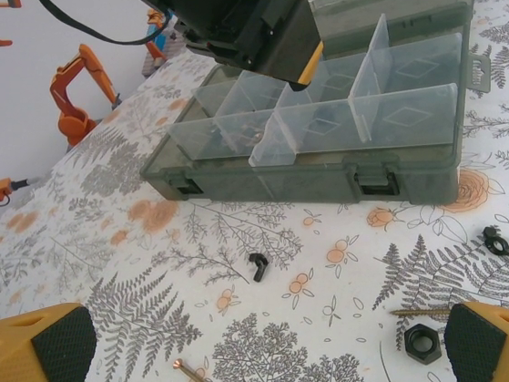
Which direction, left or right, should a viewer glance to move from the black hex nut at [422, 343] over to the small copper screw at [193, 373] in this picture?
Left.
After a quarter turn to the left, which edge would the black wing nut at [505, 242] be closer to, the top or bottom?
Top.
If the long brass screw at [420, 312] shifted slightly right in the frame, would the horizontal distance between the long brass screw at [420, 312] and the small copper screw at [193, 373] shrink?
No.
Counting everything to the gripper's right as seen by the camera, is the black hex nut at [422, 343] one of the things counted?
Yes.
Which side of the black wing nut at [505, 242] is its far side from the gripper, right or left, as the camera sees it?
Right.
